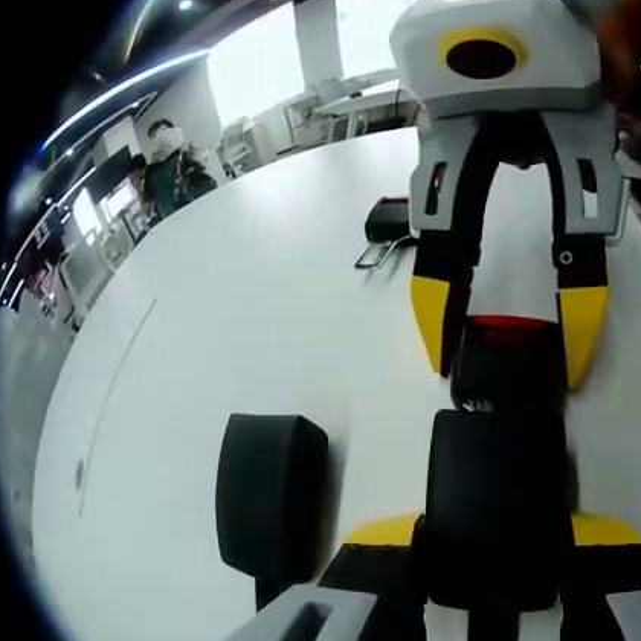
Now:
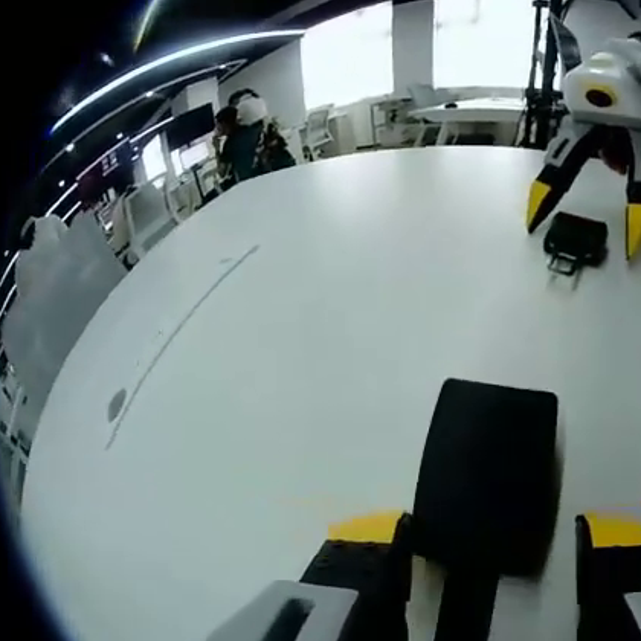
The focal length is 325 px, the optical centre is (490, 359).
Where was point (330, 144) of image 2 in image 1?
[249, 156]
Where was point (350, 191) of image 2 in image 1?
[230, 218]
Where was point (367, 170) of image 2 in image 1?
[250, 189]
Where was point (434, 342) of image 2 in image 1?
[260, 361]
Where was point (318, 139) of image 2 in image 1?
[236, 154]
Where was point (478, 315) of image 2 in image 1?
[298, 324]
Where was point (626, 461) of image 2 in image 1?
[415, 457]
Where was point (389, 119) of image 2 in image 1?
[305, 118]
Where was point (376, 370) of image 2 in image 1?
[221, 397]
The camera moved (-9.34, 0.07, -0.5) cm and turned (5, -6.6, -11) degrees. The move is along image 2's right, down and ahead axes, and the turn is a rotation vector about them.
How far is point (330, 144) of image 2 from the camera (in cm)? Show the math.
Match in image 1: (249, 156)
Lens distortion: too large to triangulate
Depth by eye: about 340.6 cm
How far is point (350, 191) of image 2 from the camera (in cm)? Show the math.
Match in image 1: (230, 218)
Lens distortion: too large to triangulate
Depth by eye: about 38.8 cm
